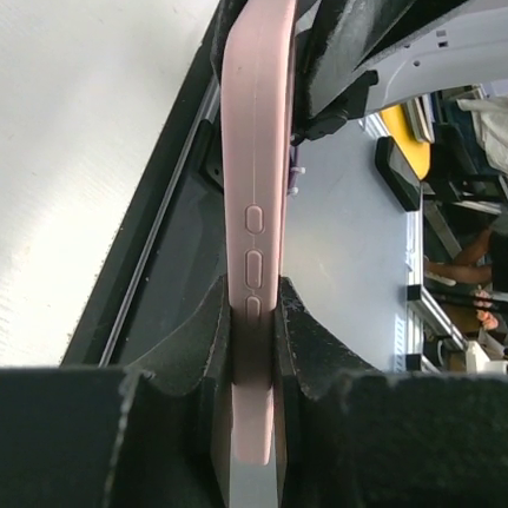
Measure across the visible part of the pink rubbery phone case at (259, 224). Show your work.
True size ~ 1.3 cm
Opposite edges: (226, 223), (283, 225)
Size in the image = sqrt((283 - 226)**2 + (225 - 223)**2) = 57 px
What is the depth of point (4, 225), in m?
0.275
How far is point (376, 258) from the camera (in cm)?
71.6
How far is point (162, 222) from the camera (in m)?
0.382
